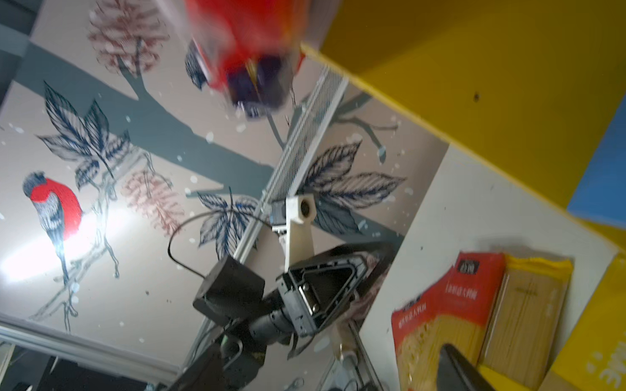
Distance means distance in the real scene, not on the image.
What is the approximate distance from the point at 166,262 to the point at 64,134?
34.6 cm

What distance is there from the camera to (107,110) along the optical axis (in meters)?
0.670

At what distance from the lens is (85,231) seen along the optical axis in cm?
70.1

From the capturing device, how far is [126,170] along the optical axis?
694 millimetres

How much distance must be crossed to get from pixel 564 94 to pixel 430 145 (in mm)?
567

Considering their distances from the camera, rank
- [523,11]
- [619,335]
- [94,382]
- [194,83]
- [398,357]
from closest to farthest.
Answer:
1. [523,11]
2. [619,335]
3. [398,357]
4. [194,83]
5. [94,382]

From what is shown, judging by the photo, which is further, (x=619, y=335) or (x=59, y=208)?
(x=59, y=208)

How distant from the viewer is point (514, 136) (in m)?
0.225

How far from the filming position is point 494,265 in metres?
0.388

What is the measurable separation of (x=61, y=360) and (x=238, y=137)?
0.719 metres

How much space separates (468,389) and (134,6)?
83.6cm

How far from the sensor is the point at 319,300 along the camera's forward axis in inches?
11.08

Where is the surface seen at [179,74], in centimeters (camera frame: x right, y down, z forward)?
(-30.6, -26.1, 67.8)

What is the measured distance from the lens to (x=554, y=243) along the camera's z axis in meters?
0.374

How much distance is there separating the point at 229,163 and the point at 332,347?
51.4 cm

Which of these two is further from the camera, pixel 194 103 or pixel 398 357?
pixel 194 103

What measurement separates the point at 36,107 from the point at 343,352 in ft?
2.829

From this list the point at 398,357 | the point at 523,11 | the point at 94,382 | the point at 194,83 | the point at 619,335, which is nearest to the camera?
the point at 523,11

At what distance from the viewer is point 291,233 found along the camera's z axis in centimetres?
33.6

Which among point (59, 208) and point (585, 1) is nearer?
point (585, 1)

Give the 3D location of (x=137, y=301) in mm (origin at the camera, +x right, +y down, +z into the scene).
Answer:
(-435, 247, 739)

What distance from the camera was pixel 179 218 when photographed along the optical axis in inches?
28.55

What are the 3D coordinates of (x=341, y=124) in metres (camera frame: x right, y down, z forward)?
(0.078, -0.174, 0.741)
